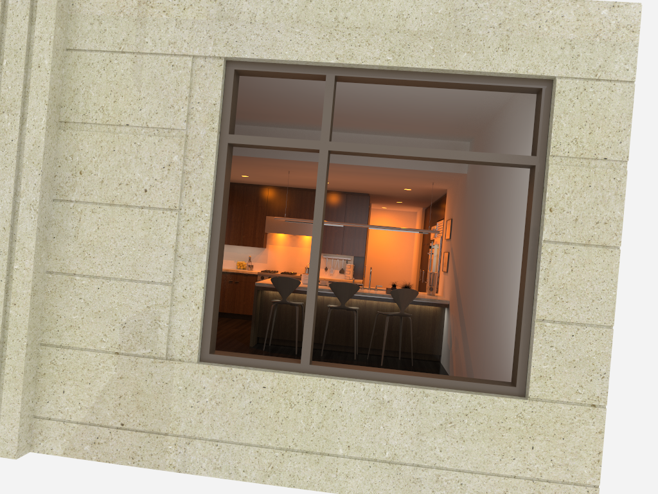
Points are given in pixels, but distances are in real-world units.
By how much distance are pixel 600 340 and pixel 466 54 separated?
2.14 m

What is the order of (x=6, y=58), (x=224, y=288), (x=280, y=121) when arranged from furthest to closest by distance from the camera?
(x=224, y=288)
(x=280, y=121)
(x=6, y=58)

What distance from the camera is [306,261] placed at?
37.0 ft

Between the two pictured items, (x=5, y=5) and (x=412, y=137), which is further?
(x=412, y=137)

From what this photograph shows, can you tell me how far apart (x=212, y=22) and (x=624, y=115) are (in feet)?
9.60

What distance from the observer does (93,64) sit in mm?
4185

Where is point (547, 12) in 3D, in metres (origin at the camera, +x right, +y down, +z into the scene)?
(1.49, -1.59, 3.87)

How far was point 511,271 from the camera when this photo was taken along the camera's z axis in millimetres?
4632

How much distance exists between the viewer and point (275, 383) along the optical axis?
4.01 metres

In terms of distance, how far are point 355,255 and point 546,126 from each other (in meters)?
7.11

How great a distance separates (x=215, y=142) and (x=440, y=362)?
529cm

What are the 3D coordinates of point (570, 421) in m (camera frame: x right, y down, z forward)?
(1.62, 1.17, 3.84)

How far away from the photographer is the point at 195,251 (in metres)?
4.11

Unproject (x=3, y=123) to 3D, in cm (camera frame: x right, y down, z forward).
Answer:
(-234, -89, 410)

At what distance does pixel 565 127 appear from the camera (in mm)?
3853

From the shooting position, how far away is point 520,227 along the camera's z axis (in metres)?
4.45

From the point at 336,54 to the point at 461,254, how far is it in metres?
3.88

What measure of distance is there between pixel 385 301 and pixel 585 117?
446cm

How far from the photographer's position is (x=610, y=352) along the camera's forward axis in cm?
382

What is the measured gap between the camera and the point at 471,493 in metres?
3.88

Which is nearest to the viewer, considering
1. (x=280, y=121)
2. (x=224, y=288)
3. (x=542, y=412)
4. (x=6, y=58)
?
(x=542, y=412)

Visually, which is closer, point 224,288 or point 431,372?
point 431,372

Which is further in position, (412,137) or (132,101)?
(412,137)
